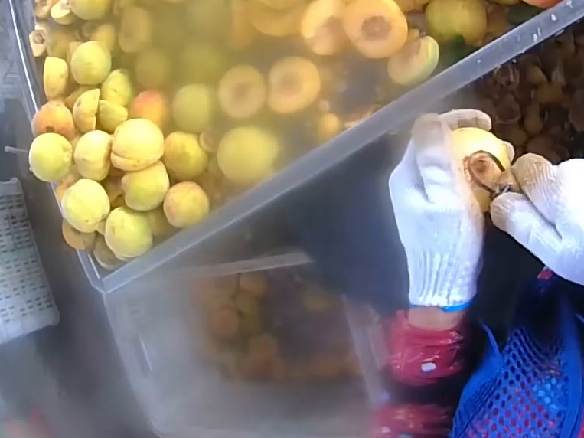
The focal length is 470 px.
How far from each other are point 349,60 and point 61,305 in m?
1.398

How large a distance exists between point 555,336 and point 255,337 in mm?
849

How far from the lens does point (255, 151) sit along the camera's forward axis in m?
0.516

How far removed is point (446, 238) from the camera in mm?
292

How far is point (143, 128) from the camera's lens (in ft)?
1.759

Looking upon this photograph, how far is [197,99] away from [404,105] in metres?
0.255

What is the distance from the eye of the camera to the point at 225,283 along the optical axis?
3.564ft

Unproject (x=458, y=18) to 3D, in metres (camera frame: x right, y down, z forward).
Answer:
(0.153, -0.184, 0.387)

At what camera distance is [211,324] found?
109.7 centimetres

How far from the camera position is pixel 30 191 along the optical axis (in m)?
1.442

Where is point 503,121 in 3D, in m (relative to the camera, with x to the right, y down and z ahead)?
(0.277, -0.123, 0.564)

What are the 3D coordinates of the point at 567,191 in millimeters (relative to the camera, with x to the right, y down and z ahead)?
(169, -13, 253)

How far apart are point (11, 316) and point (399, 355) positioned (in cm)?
141.8

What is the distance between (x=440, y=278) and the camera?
305 mm

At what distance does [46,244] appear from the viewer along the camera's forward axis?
1451 millimetres

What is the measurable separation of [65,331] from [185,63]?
4.315 feet

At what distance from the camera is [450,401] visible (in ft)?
1.121
